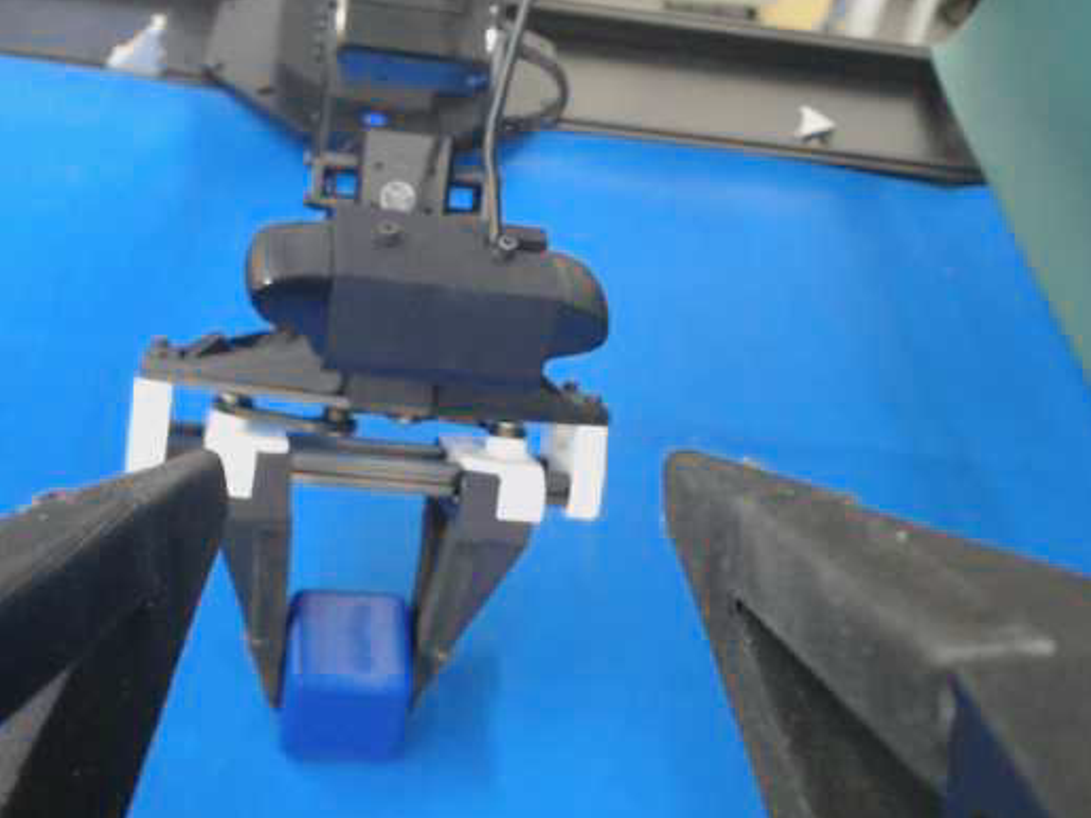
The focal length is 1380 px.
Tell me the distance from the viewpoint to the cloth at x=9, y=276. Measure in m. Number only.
0.609
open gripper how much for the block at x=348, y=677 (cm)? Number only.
3.9
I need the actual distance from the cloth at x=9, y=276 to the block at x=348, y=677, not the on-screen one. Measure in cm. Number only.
29.0
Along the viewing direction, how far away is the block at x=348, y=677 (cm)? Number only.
41.8
